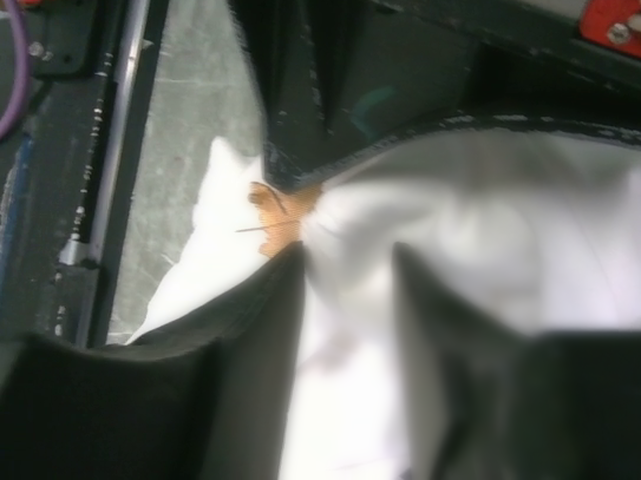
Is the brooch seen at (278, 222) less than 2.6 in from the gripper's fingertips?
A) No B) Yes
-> B
